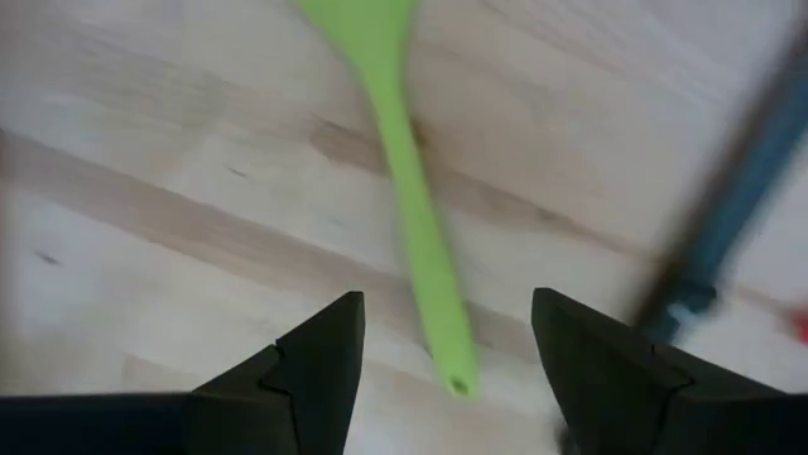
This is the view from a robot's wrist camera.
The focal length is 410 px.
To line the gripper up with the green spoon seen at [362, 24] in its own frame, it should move 24 millimeters to the left and 73 millimeters up.
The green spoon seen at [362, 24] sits 88 millimeters from the gripper's fingertips.
